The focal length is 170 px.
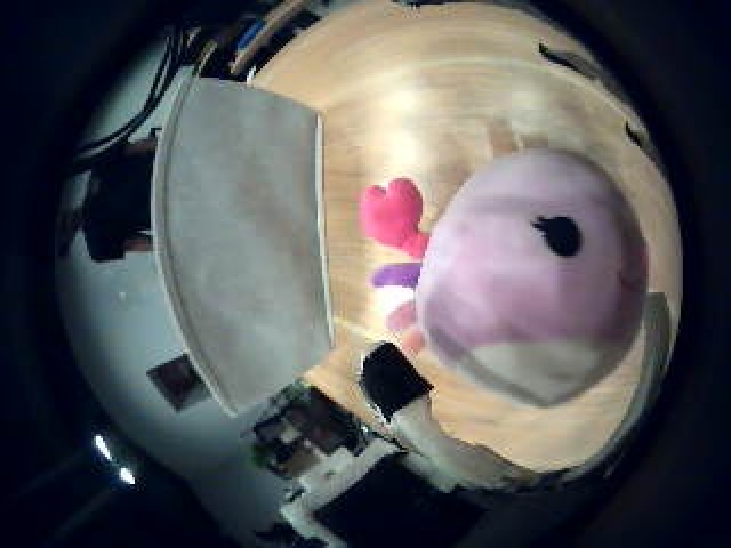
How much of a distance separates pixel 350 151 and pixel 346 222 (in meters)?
0.071

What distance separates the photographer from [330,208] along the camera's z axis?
17.7 cm

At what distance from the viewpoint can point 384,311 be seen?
169 mm

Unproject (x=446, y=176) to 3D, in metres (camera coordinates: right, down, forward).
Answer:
(0.059, -0.067, 0.107)

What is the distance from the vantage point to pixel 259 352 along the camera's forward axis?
138mm

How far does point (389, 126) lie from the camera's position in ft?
0.387

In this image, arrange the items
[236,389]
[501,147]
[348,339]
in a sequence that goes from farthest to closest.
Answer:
[348,339] → [236,389] → [501,147]

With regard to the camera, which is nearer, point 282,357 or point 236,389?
point 236,389

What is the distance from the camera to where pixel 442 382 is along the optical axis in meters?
0.149

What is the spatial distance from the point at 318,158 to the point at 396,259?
0.139 m

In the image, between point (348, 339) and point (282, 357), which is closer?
point (282, 357)

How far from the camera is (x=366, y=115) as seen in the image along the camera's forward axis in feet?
0.409

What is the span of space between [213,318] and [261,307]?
0.144ft

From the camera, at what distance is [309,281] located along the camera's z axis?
0.604ft

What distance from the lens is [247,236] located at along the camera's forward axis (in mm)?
122

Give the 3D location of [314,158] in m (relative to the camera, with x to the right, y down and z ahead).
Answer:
(-0.056, -0.121, 0.162)

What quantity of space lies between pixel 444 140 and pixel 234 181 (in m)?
0.162

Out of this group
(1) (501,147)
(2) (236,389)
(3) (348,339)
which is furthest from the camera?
(3) (348,339)

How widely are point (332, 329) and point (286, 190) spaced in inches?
7.04

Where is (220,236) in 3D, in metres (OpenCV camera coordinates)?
(-0.109, -0.025, 0.103)

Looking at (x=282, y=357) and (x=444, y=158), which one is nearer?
(x=444, y=158)

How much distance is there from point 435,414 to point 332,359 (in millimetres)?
168

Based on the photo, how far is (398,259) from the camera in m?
0.146
